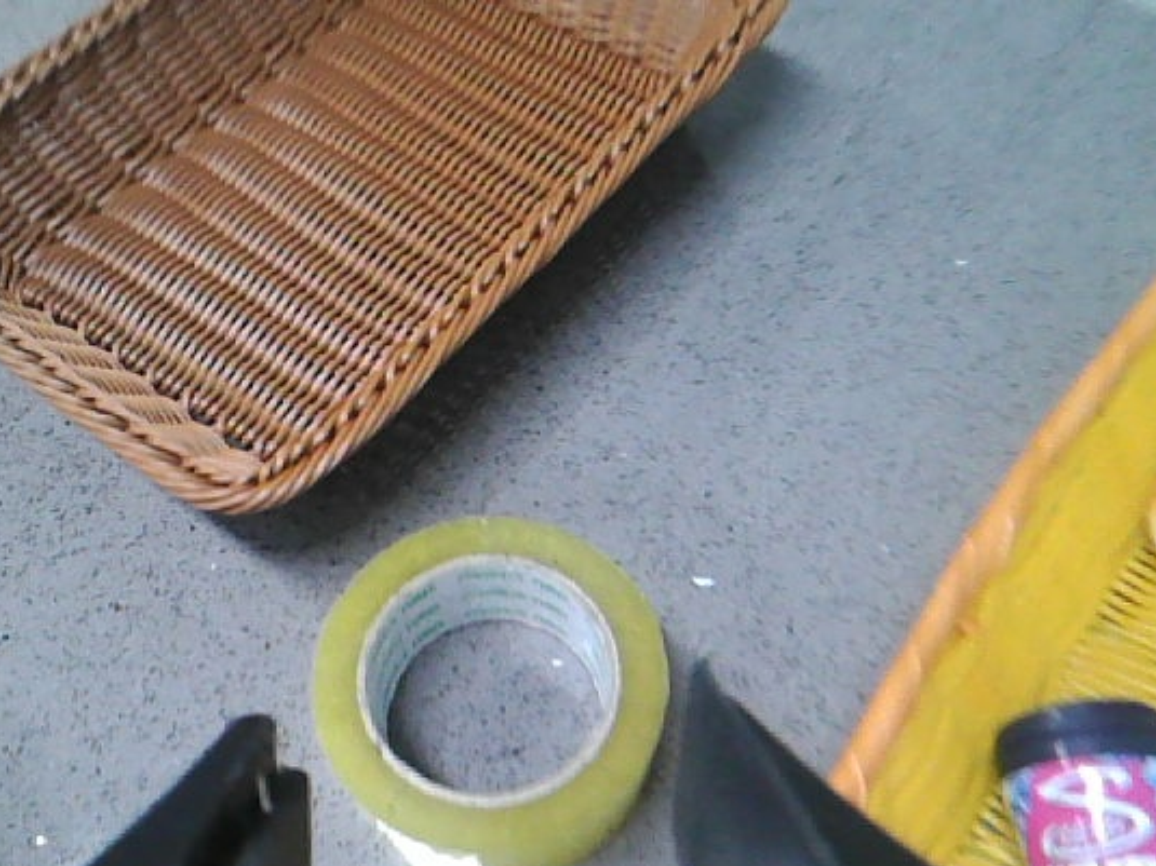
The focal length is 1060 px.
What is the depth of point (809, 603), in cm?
38.3
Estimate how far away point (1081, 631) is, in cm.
35.8
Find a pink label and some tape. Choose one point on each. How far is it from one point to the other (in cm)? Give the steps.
Pink label: at (1087, 808), depth ≈ 29.2 cm
Tape: at (474, 571), depth ≈ 35.2 cm
Difference across the image ≈ 17.7 cm
Depth difference = 35.2 - 29.2 = 6.0 cm
Distance = sqrt(difference across the image^2 + depth difference^2) = sqrt(17.7^2 + 6.0^2) = 18.7 cm
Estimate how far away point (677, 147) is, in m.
0.50
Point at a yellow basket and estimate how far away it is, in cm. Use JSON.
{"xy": [1044, 610], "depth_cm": 34.2}
